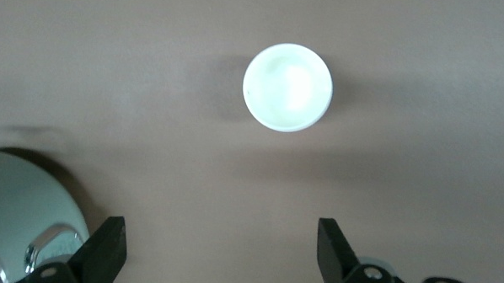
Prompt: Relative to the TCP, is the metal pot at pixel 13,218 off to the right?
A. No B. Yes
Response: A

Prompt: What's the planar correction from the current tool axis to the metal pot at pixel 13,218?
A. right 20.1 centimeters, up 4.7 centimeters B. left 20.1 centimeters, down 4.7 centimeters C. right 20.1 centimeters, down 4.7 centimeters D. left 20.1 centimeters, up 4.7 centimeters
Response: B

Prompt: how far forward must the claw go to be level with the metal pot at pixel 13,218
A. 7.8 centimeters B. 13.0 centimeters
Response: B

